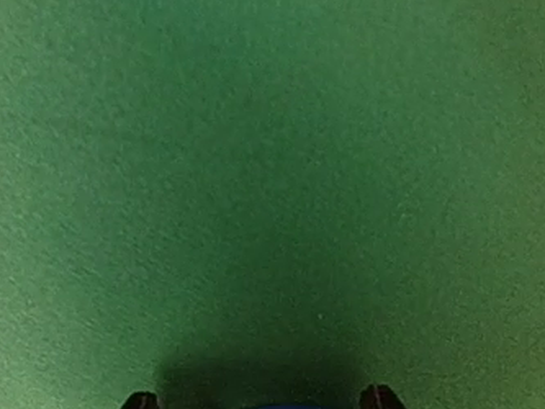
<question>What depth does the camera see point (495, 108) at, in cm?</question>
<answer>I'd estimate 8.8 centimetres.</answer>
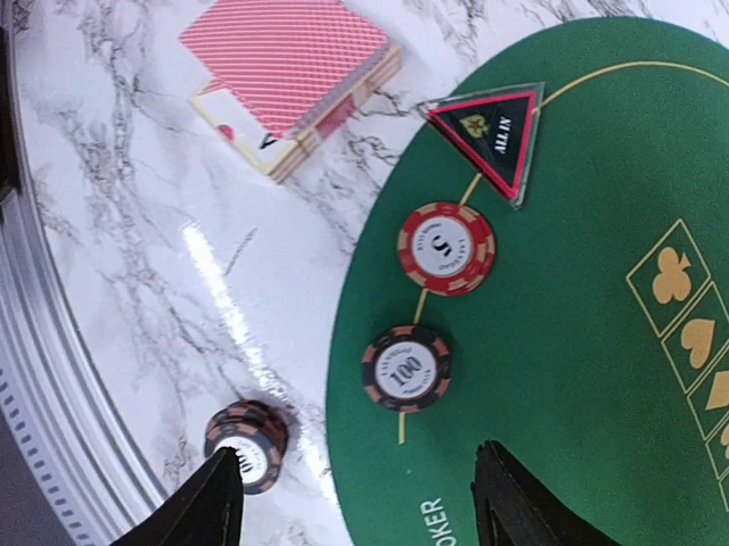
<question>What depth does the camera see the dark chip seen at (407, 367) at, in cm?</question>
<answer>I'd estimate 16.8 centimetres.</answer>
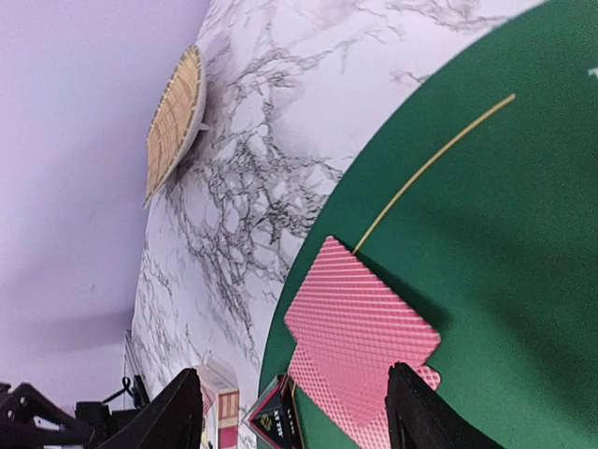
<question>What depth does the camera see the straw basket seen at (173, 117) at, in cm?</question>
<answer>I'd estimate 42.2 centimetres.</answer>
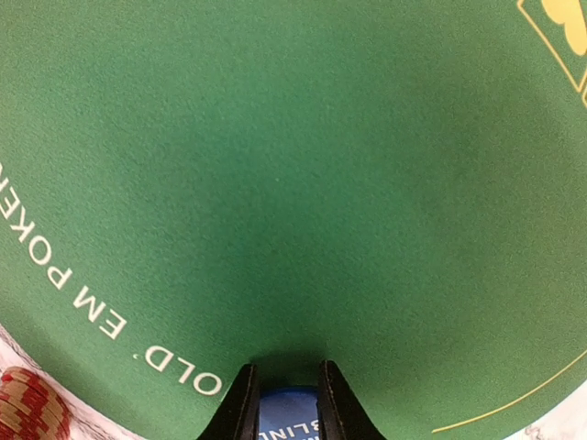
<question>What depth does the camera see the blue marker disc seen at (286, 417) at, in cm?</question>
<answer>I'd estimate 9.6 centimetres.</answer>
